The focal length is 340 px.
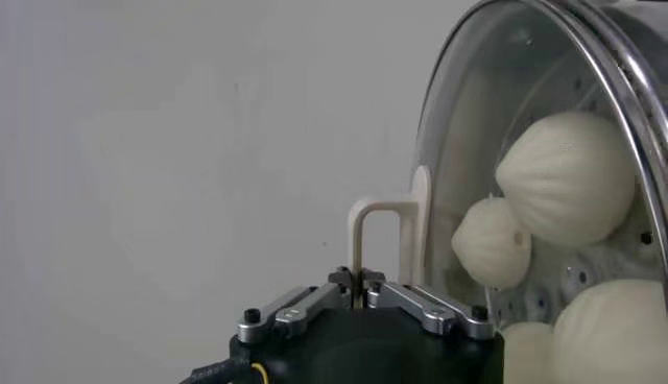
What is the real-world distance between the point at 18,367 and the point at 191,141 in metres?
0.478

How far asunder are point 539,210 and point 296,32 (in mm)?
422

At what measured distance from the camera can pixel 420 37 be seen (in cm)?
48.8

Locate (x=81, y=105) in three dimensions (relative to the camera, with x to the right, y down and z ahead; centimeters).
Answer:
(-38.3, -13.4, 50.8)

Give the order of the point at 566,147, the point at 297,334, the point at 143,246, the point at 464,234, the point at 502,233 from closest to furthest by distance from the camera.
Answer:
1. the point at 297,334
2. the point at 566,147
3. the point at 502,233
4. the point at 464,234
5. the point at 143,246

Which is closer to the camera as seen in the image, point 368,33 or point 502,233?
point 502,233

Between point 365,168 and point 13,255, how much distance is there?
0.571 metres

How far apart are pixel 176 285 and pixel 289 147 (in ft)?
0.917

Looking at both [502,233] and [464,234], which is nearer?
[502,233]

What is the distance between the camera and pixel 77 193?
524 mm

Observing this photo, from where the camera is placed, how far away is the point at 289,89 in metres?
0.498

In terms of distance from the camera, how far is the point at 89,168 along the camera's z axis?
20.42 inches

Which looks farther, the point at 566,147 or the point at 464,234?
the point at 464,234

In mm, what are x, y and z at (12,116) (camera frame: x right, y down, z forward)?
(-490, -119, 512)

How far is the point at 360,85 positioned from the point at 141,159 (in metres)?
0.346

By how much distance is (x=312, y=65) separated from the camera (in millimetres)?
495

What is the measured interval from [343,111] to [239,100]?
0.154 meters

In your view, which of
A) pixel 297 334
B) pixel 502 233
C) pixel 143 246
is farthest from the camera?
pixel 143 246

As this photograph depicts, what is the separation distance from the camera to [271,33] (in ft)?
1.614

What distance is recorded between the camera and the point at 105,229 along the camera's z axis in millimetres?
529

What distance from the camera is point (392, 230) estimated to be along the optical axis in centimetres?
52.0

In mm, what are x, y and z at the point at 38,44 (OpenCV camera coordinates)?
(-439, -221, 499)

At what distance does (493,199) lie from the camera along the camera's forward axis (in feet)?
0.936
